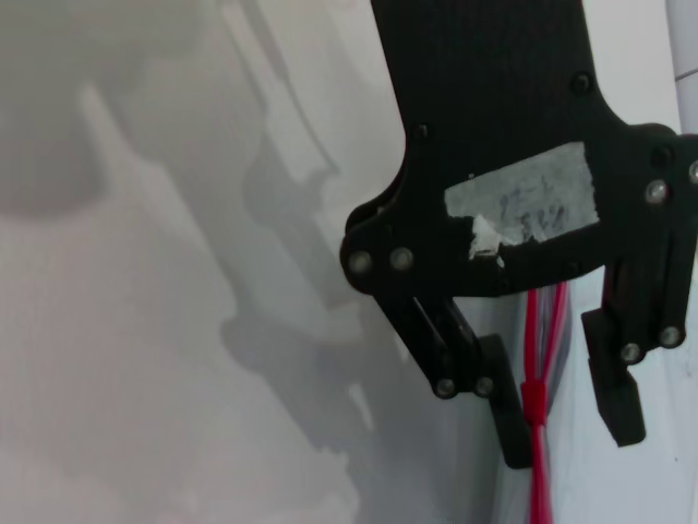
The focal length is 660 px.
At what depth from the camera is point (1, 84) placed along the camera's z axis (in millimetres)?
181

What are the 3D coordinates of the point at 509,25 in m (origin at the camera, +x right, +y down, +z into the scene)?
(0.036, -0.056, 0.156)

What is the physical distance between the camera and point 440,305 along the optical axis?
0.195 meters

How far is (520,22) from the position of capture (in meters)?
0.156

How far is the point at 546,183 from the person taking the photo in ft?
0.565

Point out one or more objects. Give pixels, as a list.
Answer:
- slider (532, 394)

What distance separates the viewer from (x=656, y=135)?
0.166m

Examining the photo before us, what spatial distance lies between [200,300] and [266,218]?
39 millimetres

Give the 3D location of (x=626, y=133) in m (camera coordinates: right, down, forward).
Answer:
(0.067, -0.032, 0.166)

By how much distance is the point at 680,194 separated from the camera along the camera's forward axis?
17.1 cm

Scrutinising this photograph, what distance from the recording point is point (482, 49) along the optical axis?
0.159 m

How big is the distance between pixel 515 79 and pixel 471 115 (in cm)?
1.3

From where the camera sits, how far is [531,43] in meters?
0.158

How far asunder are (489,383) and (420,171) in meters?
0.074

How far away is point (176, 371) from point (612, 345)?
0.132 meters
